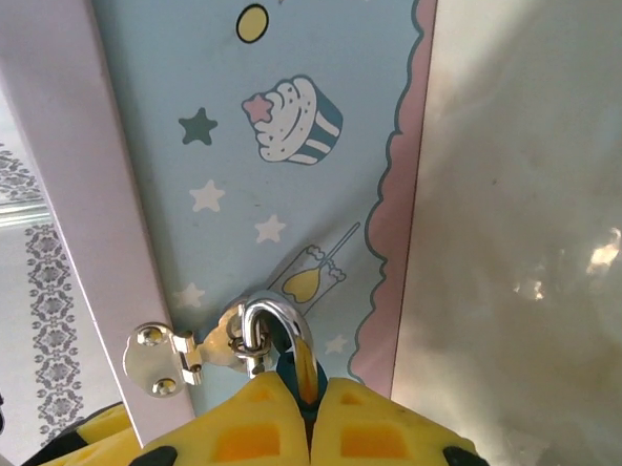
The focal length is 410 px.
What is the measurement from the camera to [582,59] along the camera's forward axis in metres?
0.052

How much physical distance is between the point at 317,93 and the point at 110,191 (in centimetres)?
4.5

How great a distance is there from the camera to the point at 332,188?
0.306 feet

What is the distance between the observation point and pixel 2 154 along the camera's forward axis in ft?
2.023

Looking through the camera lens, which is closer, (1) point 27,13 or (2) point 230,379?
(1) point 27,13

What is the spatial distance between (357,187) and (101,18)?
2.28 inches

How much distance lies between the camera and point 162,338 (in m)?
0.095

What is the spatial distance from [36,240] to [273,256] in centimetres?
84.9

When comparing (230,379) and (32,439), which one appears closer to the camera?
(230,379)

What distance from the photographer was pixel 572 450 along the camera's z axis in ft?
0.208

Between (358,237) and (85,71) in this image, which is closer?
(85,71)

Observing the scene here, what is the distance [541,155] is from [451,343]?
49 mm

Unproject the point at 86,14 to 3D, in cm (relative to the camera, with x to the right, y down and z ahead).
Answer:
(-3.5, -3.5, 6.5)

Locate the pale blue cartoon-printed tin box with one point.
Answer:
(290, 198)

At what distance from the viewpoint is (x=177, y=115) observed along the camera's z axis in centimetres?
7.8

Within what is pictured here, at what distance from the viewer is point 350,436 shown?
69 millimetres

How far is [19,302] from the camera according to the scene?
737mm

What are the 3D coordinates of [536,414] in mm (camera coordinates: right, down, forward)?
(39, 31, 70)
